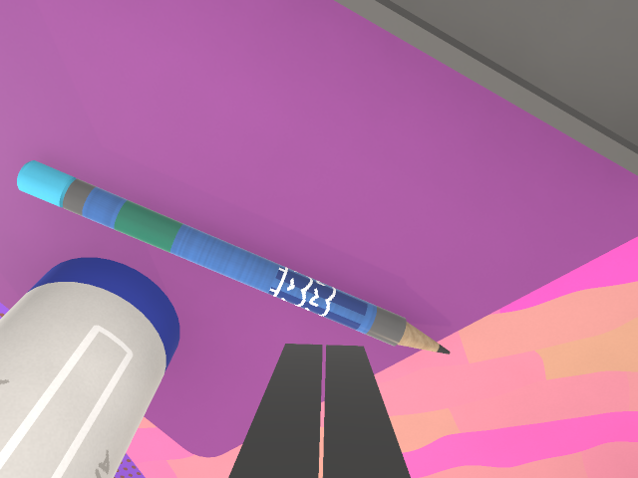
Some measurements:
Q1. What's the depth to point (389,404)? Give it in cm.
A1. 20.1 centimetres

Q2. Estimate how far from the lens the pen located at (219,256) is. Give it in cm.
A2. 16.3 centimetres

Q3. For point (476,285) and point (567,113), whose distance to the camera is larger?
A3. Point (476,285)

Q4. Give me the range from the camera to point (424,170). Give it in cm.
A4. 15.3 centimetres

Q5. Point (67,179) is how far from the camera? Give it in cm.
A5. 15.9 centimetres

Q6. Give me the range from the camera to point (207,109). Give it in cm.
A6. 15.0 centimetres

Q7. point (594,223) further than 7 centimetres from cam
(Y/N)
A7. Y

